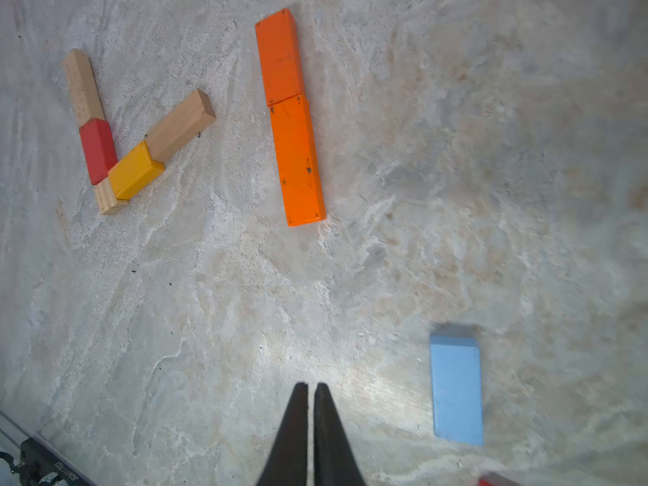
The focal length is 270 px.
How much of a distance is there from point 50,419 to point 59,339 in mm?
118

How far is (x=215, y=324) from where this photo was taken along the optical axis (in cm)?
25.9

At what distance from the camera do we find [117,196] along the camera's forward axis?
271 mm

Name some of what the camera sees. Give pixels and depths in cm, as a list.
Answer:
- light blue block (457,388): 18.1 cm

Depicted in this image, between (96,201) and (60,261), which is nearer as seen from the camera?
(96,201)

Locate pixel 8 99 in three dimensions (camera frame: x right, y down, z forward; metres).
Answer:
(-0.428, -0.182, 0.348)

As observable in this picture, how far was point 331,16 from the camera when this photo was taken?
0.206 metres

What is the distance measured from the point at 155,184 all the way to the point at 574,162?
338 millimetres

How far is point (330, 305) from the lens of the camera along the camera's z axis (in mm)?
221

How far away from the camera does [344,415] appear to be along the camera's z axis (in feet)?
0.730

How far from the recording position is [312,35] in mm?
211

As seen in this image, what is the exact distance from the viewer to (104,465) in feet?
1.075

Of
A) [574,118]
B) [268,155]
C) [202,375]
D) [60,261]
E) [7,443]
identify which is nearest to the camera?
[574,118]

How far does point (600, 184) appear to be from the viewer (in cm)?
16.4

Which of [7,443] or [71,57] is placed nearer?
[71,57]

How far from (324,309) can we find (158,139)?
21.3cm

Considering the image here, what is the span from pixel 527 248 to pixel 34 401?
24.18 inches

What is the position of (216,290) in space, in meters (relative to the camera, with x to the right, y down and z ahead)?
(-0.104, 0.042, 0.256)
